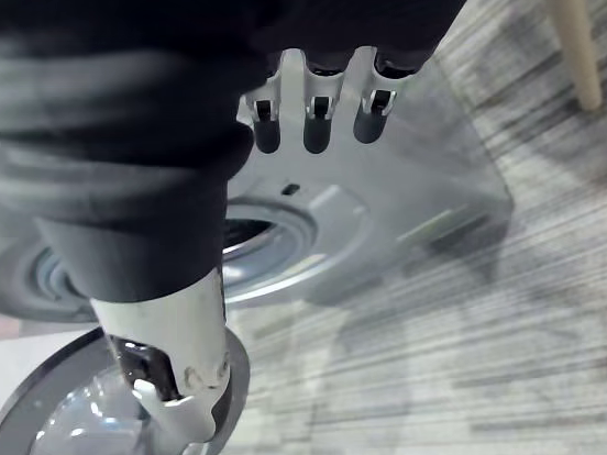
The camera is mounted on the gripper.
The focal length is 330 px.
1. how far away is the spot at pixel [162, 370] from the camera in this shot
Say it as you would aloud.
Eight centimetres.
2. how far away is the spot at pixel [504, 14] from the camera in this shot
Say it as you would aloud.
Fifty-six centimetres.
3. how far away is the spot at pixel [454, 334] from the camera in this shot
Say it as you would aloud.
Sixty-one centimetres.
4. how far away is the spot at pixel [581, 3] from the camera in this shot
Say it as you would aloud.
Thirty centimetres.
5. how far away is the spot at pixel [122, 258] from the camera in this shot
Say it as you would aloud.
Six centimetres.
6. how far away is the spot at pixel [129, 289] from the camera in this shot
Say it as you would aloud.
Six centimetres.
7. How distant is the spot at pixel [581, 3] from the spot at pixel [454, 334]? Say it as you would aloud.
Fifty centimetres.
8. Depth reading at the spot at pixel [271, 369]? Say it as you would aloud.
Ninety-seven centimetres.
